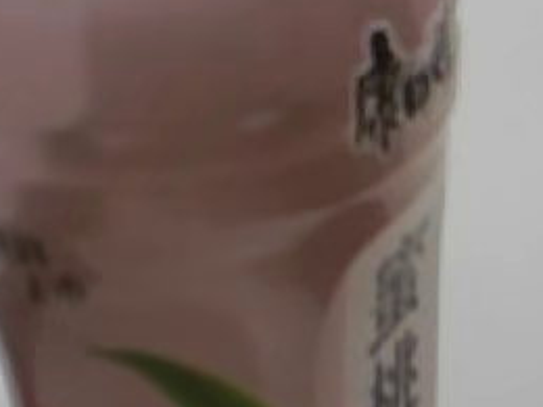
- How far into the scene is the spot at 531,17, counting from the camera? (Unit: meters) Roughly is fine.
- 0.43 m
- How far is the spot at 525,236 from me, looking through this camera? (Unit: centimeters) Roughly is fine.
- 31 cm
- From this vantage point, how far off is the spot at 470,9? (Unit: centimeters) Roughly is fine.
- 44 cm
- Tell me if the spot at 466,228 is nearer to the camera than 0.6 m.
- Yes
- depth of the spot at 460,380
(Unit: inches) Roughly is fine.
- 10 in
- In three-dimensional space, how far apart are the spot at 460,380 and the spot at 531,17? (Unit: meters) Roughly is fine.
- 0.22 m
